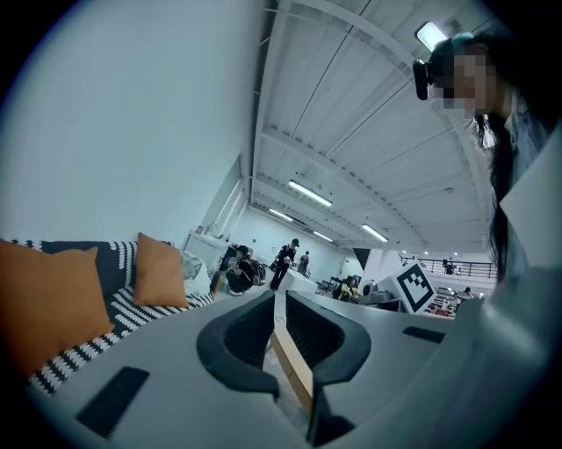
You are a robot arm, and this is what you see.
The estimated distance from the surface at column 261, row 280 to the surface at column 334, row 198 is 277.9 cm.
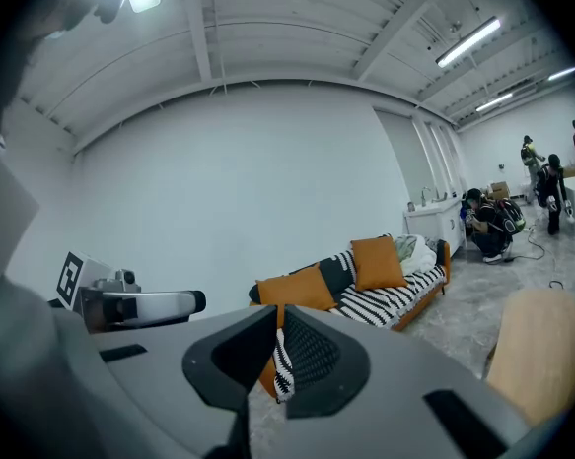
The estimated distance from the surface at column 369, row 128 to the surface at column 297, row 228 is 170.8 cm.
